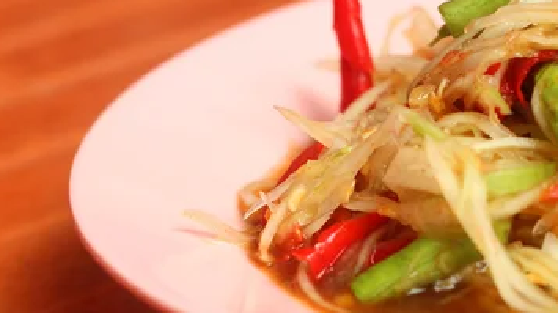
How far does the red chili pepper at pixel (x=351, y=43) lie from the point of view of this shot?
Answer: around 20.0 in
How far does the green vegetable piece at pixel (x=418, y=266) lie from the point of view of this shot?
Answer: around 16.8 in
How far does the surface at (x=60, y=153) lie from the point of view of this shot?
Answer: around 22.6 in
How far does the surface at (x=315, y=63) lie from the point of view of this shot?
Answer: around 20.9 in
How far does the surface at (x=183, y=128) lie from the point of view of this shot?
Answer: around 19.1 in
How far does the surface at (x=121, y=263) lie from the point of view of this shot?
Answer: around 16.2 in
